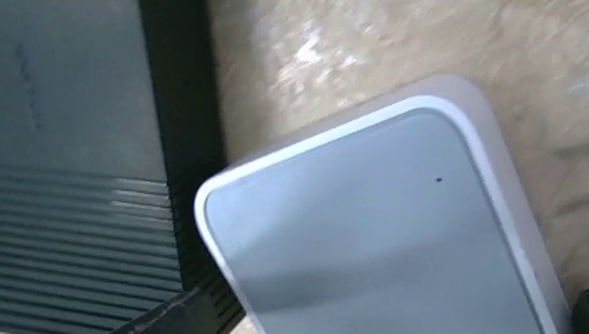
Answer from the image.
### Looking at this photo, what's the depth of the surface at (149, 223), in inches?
The depth is 5.8 in.

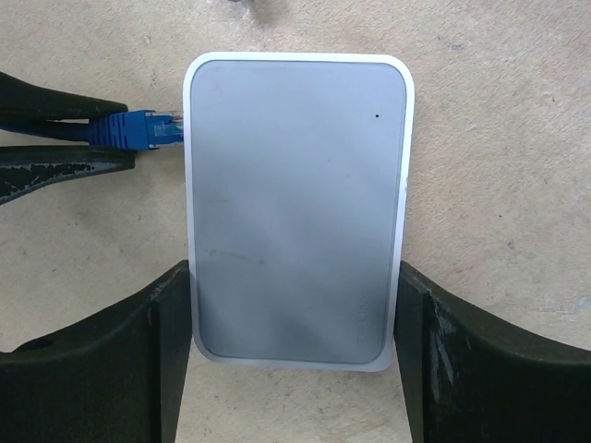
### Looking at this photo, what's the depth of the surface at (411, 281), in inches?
The depth is 5.0 in.

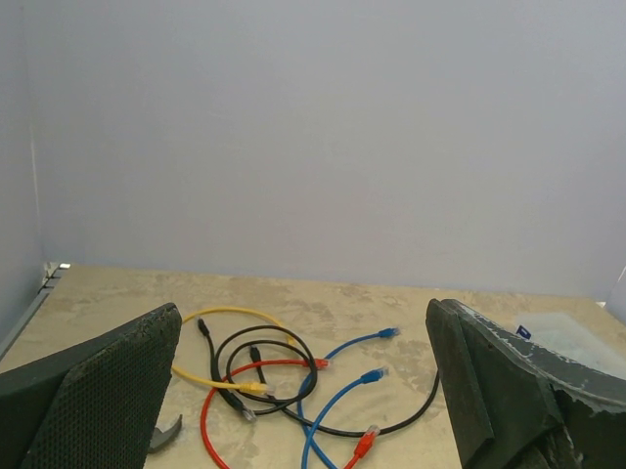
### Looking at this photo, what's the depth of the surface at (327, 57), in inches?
The depth is 25.9 in.

